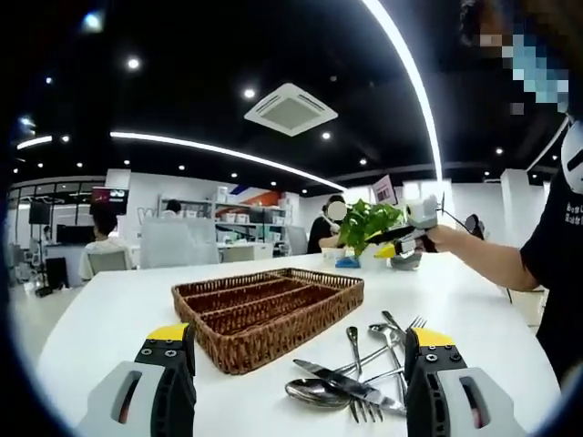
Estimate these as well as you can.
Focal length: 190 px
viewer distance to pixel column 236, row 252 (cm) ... 323
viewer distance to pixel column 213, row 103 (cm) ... 204
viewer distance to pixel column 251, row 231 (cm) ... 444
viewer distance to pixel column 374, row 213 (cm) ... 77
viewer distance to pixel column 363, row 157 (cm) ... 390
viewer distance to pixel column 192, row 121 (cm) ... 236
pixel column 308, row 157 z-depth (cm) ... 406
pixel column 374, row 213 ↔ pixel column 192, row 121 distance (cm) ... 318
